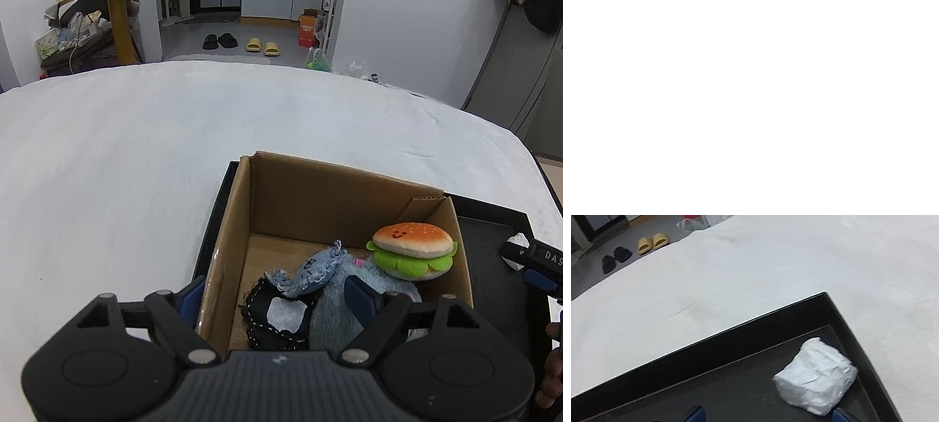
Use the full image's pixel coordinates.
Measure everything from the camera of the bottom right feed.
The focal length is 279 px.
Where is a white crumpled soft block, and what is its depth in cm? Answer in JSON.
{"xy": [816, 378], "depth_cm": 16.5}
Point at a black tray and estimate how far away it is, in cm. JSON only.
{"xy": [745, 396], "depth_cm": 20.4}
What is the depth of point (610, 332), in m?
0.350
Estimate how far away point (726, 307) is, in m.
0.300
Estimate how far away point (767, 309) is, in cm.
27.6
